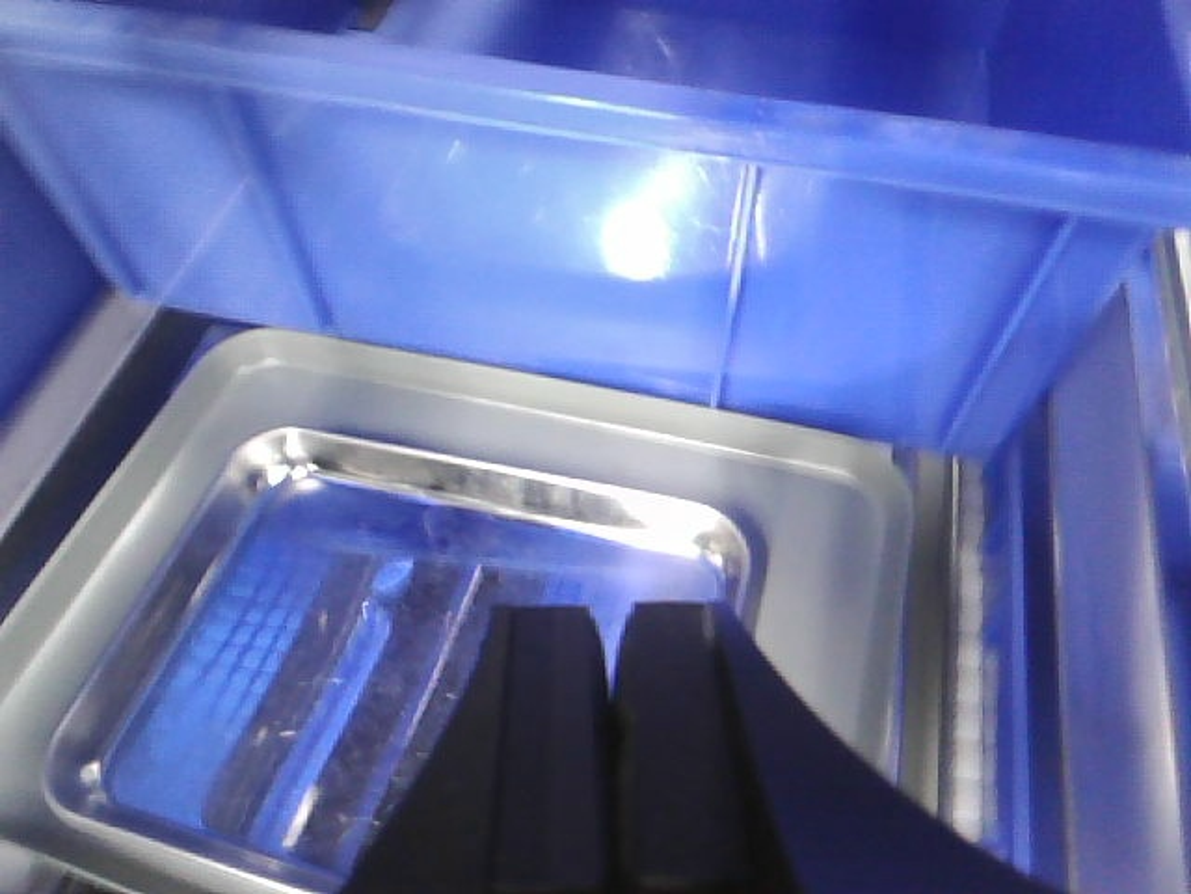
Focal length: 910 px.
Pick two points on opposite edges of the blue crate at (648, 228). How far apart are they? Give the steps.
True size ≈ 42.3 cm
Endpoints: (75, 228), (1160, 228)
Size in the image = 1160 - 75 = 1085 px
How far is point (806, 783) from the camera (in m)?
0.08
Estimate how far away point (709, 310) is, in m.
0.36
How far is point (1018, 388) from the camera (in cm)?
35.8
